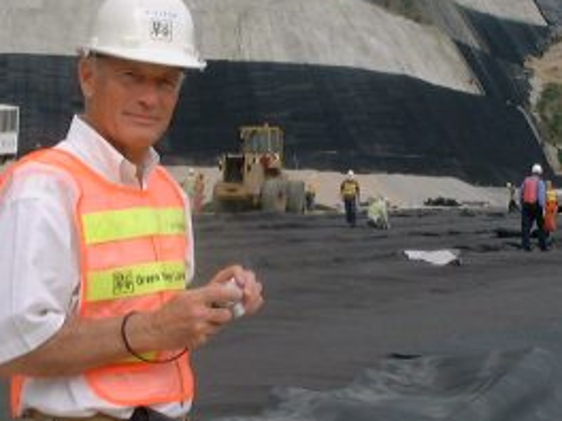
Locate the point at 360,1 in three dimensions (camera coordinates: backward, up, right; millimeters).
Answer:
(-64799, 8879, 3377)

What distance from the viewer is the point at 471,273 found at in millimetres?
23238

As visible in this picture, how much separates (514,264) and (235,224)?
12229mm

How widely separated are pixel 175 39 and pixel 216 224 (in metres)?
33.2

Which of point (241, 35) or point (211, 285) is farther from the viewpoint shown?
point (241, 35)

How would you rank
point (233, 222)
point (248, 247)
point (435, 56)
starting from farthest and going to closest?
point (435, 56) → point (233, 222) → point (248, 247)

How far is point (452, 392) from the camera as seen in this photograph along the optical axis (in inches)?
385

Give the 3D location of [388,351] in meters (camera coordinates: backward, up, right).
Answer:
(-12.53, -1.15, 0.87)

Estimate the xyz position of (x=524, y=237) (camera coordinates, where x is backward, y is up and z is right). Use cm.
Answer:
(-2899, -51, 461)

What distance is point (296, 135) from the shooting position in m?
55.3

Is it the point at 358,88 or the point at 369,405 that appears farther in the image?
the point at 358,88

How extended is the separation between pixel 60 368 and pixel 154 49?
0.75 m

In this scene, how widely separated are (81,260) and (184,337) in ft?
0.97

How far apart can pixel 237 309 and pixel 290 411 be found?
245 inches

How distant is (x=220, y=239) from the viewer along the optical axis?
1182 inches

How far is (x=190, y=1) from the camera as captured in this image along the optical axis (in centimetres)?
5982

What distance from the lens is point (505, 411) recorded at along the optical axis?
8.98m

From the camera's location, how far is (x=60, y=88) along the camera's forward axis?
54207 mm

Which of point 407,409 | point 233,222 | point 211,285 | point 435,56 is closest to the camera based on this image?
point 211,285

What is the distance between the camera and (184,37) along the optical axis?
3.53 meters

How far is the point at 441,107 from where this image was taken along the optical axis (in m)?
63.7

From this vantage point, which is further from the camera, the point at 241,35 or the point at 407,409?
the point at 241,35

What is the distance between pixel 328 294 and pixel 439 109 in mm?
45208
